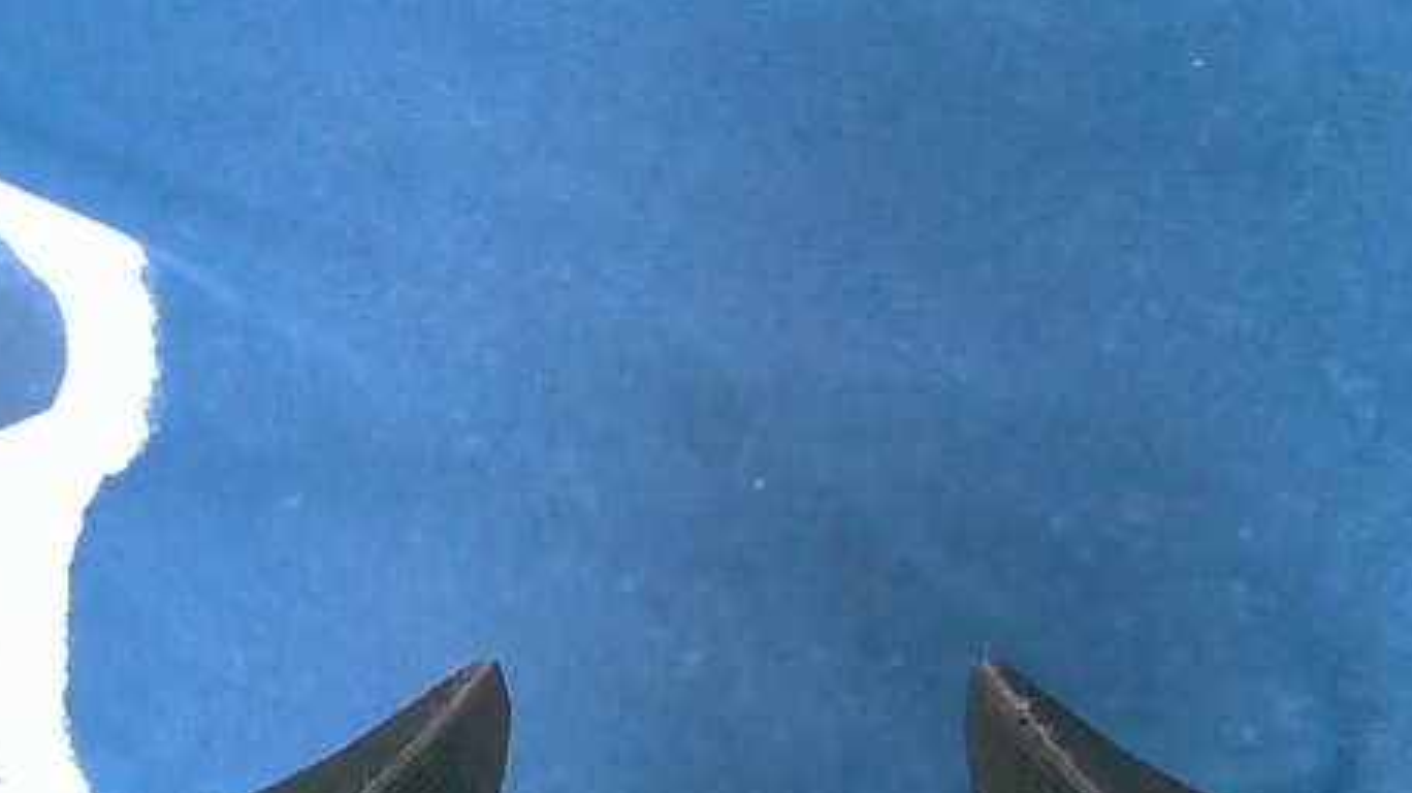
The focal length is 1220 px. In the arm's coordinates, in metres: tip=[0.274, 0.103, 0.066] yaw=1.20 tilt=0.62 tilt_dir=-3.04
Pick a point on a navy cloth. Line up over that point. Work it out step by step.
Navy cloth: at (781, 246)
Spot straight below the gripper: (842, 546)
Offset right in the image: about -0.010 m
Offset up in the image: about 0.049 m
Image right, in the arm's axes = (cos(yaw), sin(yaw)) = (cos(1.20), sin(1.20)) = (0.362, 0.932)
Image up, in the arm's axes = (-sin(yaw), cos(yaw)) = (-0.932, 0.362)
Move = offset right * image right + offset up * image up = -0.010 * (0.362, 0.932) + 0.049 * (-0.932, 0.362) = (-0.049, 0.008) m
Target = tip + move = (0.274, 0.103) + (-0.049, 0.008) = (0.225, 0.111) m
Distance to move = sqrt((-0.049)^2 + 0.008^2) = 0.050 m
Already lined up (within 0.02 m)? 0.050 >= 0.02, so no
